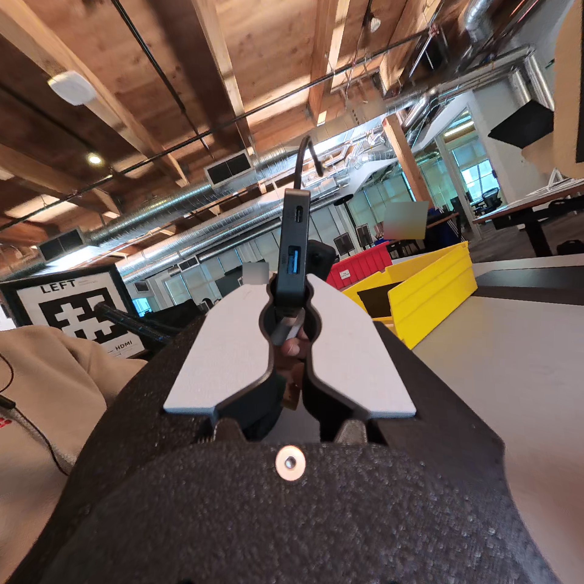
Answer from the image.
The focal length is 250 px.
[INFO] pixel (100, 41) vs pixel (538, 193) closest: pixel (538, 193)
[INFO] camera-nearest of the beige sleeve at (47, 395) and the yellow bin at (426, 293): beige sleeve
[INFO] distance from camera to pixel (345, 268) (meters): 1.02
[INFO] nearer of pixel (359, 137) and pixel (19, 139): pixel (19, 139)
